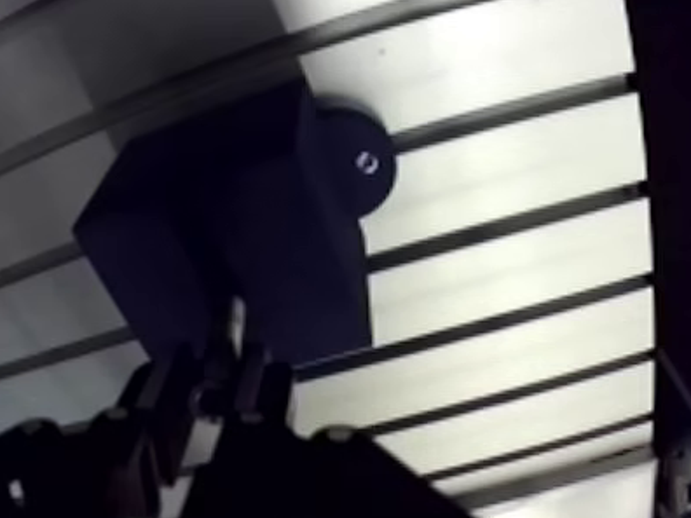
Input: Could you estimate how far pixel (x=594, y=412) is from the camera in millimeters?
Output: 343
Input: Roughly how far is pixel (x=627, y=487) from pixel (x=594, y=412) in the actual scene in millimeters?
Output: 70
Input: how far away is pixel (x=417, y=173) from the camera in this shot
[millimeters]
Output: 265
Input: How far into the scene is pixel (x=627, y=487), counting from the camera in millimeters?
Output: 367
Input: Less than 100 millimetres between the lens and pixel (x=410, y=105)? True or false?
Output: false
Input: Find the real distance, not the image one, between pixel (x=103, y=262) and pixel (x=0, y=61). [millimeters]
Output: 104
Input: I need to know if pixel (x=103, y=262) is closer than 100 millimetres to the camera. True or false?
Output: false
